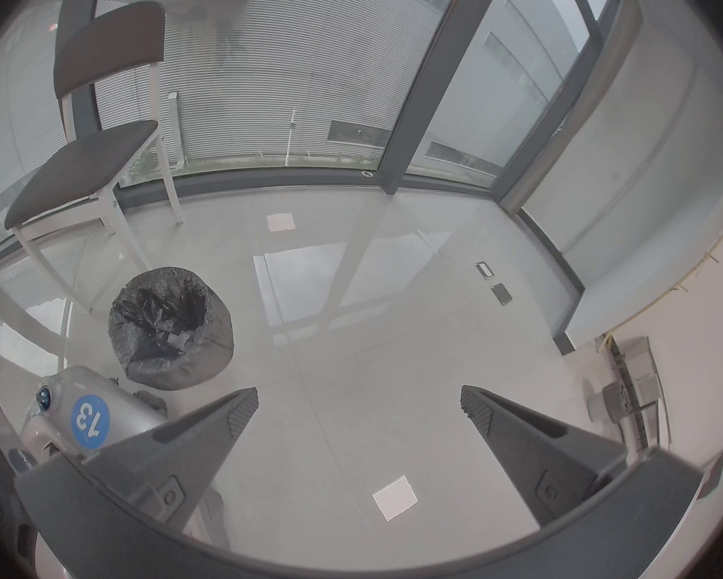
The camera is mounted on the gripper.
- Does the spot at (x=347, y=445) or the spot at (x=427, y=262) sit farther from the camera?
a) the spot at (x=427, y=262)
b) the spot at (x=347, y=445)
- a) the spot at (x=427, y=262)
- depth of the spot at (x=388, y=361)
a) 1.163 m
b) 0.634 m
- b) 0.634 m
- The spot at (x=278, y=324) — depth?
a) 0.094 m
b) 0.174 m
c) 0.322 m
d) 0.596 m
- d) 0.596 m
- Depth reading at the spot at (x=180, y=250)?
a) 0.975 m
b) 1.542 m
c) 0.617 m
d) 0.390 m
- c) 0.617 m
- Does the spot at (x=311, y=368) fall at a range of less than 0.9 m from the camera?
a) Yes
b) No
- a) Yes
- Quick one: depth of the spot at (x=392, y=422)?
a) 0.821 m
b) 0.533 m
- b) 0.533 m
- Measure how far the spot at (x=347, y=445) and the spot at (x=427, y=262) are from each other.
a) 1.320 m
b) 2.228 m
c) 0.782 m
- c) 0.782 m
